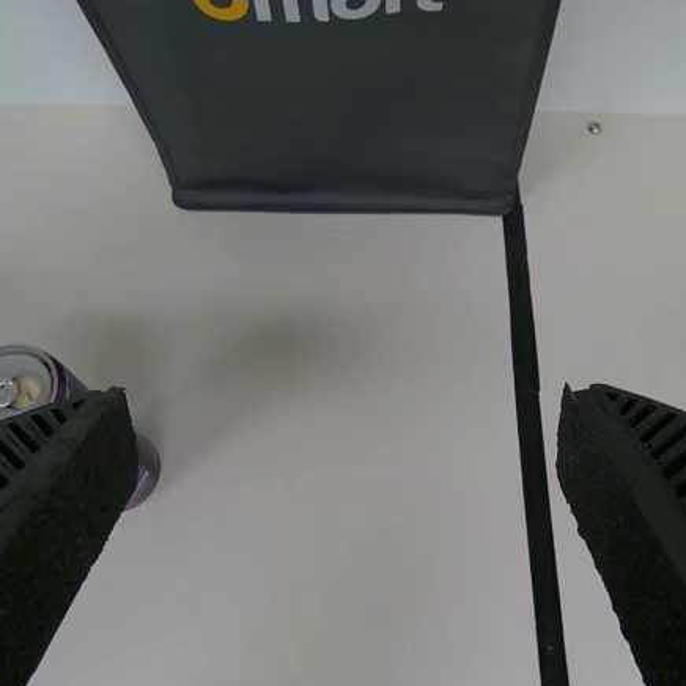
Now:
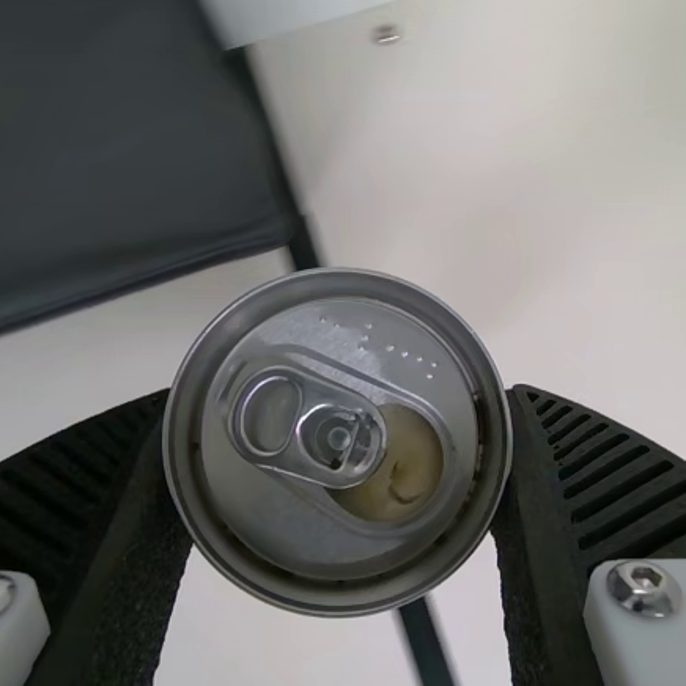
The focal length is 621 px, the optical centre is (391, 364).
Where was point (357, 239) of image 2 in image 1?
[546, 227]
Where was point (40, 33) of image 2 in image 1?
[486, 34]
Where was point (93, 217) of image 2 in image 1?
[420, 150]
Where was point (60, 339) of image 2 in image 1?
[350, 226]
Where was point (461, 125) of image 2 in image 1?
[625, 186]
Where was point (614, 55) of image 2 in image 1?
out of view
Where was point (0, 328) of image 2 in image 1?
[319, 208]
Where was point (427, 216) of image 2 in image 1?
[592, 227]
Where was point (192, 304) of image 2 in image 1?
[435, 231]
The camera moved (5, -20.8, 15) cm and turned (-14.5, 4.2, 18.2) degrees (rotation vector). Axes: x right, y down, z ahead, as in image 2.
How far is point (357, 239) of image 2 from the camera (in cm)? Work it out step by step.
In image 1: (546, 227)
Lens distortion: small
Corrected for the turn = (546, 227) rotated by (14.5, -4.2, -18.2) degrees = (431, 14)
Shift in y = 14 - 239 = -225 px
Pixels from centre = 14 - 364 = -350 px
Depth = (focal length * move down - pixels from centre * move ahead) / shift = (621 * (-20.8) - (-350) * 15) / (-225) = (-12916.8 - (-5250)) / (-225) = -7666.8 / (-225) = 34.1 cm
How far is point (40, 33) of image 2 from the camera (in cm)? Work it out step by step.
In image 1: (486, 34)
Lens distortion: small
Corrected for the turn = (486, 34) rotated by (14.5, -4.2, -18.2) degrees = (298, -210)
Shift in x = 298 - 40 = 258 px
Pixels from centre = 298 - 391 = -93 px
Depth = (focal length * move right - pixels from centre * move ahead) / shift = (621 * 5 - (-93) * 15) / 258 = (3105 - (-1395)) / 258 = 4500 / 258 = 17.4 cm
